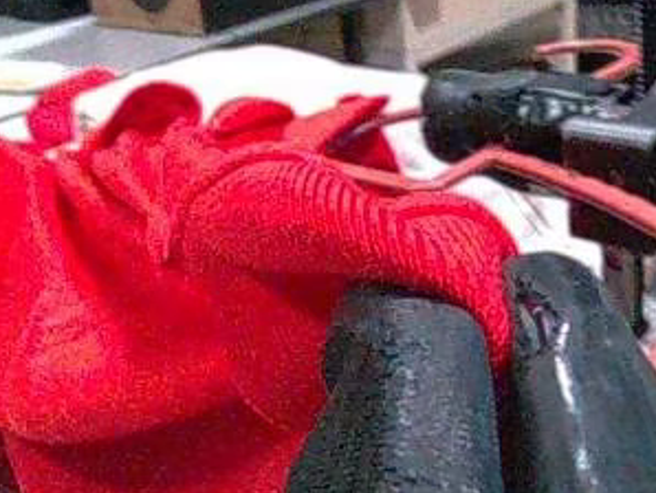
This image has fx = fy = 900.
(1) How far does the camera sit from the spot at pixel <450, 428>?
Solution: 64 millimetres
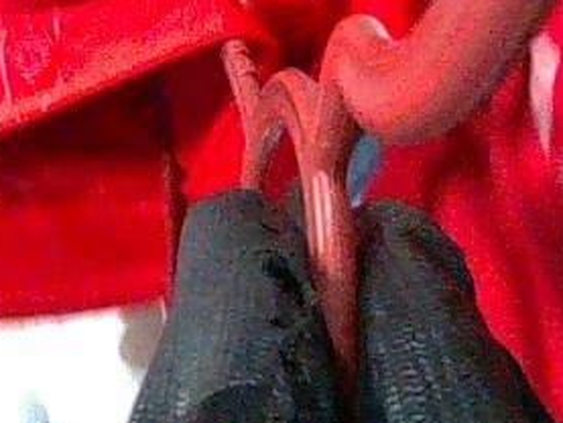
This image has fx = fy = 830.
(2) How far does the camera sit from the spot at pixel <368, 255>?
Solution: 81 millimetres
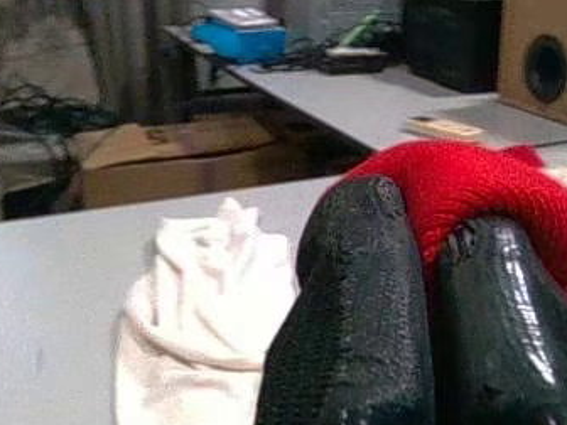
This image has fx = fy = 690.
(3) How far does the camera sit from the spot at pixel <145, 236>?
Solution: 663 millimetres
